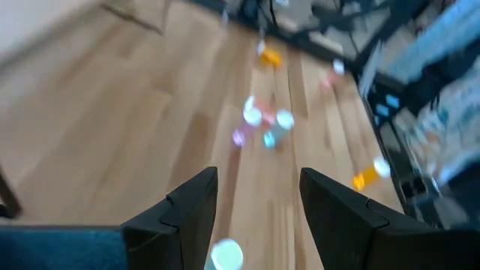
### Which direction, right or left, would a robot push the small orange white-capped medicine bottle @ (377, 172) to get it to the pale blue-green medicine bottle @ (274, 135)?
left

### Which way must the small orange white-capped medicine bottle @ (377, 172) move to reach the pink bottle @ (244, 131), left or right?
left

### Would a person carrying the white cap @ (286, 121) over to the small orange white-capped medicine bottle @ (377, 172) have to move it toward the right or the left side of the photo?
right

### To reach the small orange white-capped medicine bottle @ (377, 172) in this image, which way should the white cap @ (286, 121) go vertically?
down

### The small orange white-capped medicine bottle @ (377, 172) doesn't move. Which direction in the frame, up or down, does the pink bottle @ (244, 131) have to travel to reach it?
down

